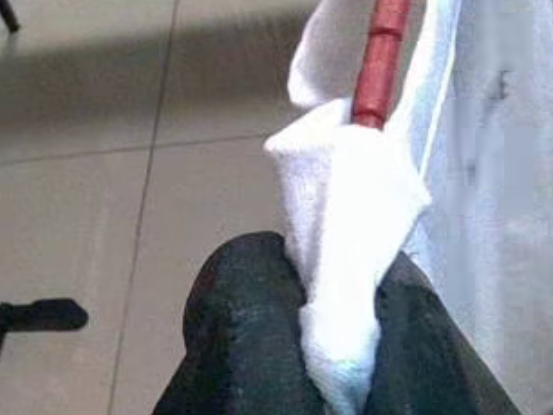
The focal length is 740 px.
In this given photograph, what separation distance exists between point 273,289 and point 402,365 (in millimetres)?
16

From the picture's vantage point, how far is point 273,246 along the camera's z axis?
0.262ft

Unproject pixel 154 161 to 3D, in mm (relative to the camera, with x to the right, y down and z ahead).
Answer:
(-197, -74, 1198)

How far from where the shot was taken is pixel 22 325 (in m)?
1.04

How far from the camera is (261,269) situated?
0.07 meters

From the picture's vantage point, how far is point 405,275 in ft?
0.24

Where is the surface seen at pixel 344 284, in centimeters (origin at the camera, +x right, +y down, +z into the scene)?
(0.6, 0.7, 7.0)

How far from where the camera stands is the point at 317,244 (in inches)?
2.90

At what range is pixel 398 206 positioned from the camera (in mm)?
76

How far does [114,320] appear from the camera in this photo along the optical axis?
1030mm

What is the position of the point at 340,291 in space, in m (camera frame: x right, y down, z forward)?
(0.006, 0.008, 0.069)

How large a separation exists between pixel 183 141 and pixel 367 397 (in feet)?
3.84

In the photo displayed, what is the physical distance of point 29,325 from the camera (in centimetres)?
103.6

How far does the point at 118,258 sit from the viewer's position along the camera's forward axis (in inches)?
43.02
